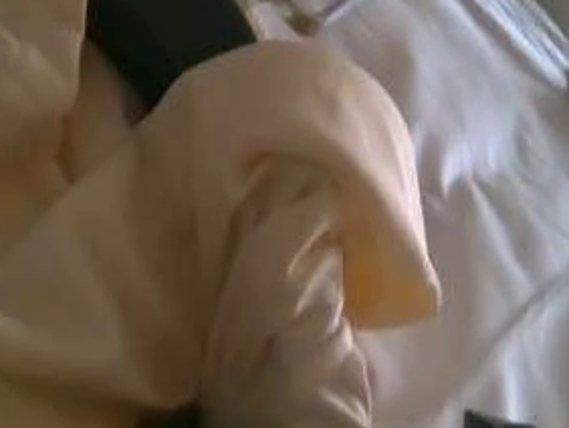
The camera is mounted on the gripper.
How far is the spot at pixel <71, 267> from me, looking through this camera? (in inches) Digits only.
7.2

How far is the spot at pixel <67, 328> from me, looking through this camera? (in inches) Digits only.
7.0

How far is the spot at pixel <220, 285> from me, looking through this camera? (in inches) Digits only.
7.6

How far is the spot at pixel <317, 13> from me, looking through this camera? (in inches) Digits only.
17.7

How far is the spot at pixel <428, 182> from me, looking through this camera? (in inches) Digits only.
14.8

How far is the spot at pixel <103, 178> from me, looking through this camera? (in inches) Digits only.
7.9

